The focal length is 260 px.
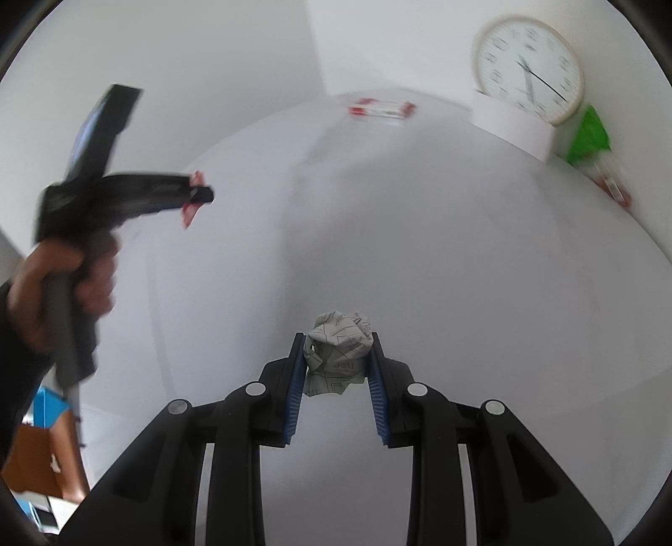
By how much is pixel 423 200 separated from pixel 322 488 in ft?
1.055

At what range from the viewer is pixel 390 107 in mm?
482

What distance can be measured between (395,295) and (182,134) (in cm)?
104.9

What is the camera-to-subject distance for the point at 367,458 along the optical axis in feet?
0.524

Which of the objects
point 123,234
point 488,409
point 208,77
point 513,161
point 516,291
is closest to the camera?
point 488,409

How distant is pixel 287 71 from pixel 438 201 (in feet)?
3.309

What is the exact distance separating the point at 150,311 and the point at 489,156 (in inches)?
22.10

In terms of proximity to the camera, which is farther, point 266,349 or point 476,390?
point 266,349

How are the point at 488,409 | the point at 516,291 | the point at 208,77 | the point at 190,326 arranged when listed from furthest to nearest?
the point at 208,77 → the point at 190,326 → the point at 516,291 → the point at 488,409

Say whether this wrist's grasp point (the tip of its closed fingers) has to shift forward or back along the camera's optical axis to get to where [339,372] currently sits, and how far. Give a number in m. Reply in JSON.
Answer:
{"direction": "back", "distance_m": 0.019}

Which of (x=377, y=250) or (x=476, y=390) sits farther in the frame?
(x=377, y=250)

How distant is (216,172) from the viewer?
1.497ft

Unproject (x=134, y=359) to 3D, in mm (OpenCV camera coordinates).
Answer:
(-251, 105, 243)

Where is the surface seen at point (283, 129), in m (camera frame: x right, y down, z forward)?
(-0.113, -0.328, 0.511)

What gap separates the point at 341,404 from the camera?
18.8cm

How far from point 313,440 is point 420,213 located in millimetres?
261

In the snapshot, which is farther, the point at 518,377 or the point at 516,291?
the point at 516,291

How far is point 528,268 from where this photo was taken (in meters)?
0.221

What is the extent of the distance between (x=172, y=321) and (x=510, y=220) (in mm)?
428

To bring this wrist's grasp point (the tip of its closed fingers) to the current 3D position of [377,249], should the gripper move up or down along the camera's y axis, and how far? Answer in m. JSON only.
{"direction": "up", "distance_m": 0.064}

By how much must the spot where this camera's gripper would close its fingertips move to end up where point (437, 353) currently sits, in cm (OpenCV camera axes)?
(8.4, 2.8, 6.8)

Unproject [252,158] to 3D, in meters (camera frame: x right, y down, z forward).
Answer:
(-0.160, -0.231, 0.456)

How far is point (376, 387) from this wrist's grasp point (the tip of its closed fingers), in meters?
0.042

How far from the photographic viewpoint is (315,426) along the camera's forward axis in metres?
0.181

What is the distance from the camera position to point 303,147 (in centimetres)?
43.6

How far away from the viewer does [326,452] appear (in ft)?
0.549

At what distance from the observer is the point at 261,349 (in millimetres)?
228
